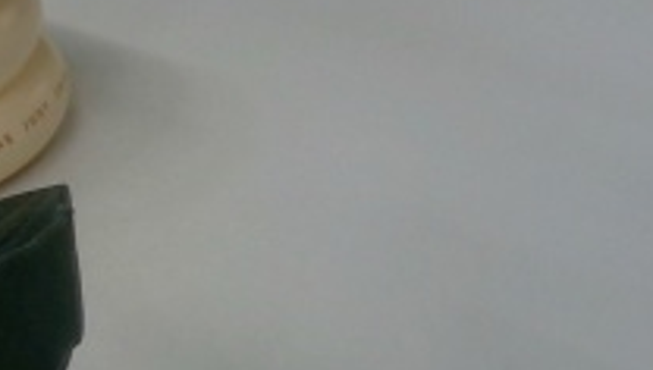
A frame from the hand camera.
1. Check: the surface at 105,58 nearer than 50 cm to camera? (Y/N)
Y
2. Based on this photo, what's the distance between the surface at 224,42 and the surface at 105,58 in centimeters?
5.5 cm
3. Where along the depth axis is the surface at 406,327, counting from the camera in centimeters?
19.7 cm
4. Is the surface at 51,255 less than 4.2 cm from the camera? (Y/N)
N
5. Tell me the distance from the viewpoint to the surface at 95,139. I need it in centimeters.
26.9 cm
